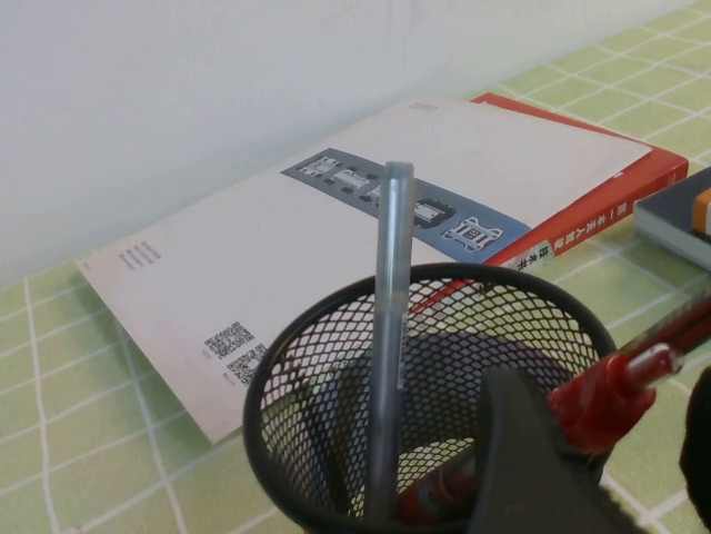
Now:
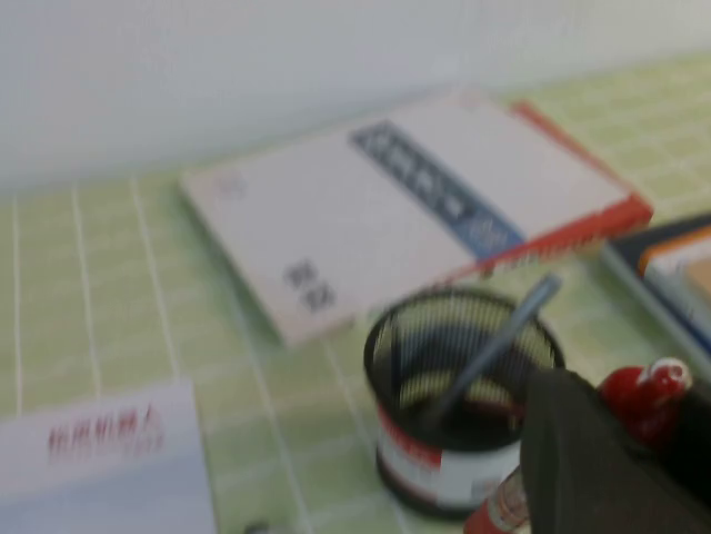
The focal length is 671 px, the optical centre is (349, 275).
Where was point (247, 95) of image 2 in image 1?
[150, 153]
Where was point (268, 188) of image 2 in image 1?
[185, 251]
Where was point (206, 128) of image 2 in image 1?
[109, 204]
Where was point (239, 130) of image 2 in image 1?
[152, 200]
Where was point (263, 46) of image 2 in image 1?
[154, 87]
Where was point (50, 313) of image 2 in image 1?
out of view
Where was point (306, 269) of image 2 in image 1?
[234, 336]
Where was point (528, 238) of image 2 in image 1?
[530, 226]
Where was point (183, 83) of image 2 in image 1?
[65, 152]
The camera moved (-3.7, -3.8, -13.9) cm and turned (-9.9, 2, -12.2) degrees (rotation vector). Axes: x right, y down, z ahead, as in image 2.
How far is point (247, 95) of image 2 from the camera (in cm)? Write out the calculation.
Match in image 1: (150, 153)
Lens distortion: small
With the camera's turn undone = (150, 153) rotated by (9.9, -2, 12.2) degrees = (158, -19)
Disparity in y = -19 − 95 = -114 px
Pixels from centre = -19 − 275 = -294 px
Depth = (focal length × move down − pixels from centre × move ahead) / disparity = (671 × (-3.8) − (-294) × (-13.9)) / (-114) = (-2549.8 − 4086.6) / (-114) = -6636.4 / (-114) = 58.2 cm
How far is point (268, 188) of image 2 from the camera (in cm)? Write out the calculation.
Match in image 1: (185, 251)
Lens distortion: small
With the camera's turn undone = (185, 251) rotated by (9.9, -2, 12.2) degrees = (177, 95)
Disparity in y = 95 − 188 = -93 px
Pixels from centre = 95 − 275 = -180 px
Depth = (focal length × move down − pixels from centre × move ahead) / disparity = (671 × (-3.8) − (-180) × (-13.9)) / (-93) = (-2549.8 − 2502) / (-93) = -5051.8 / (-93) = 54.3 cm
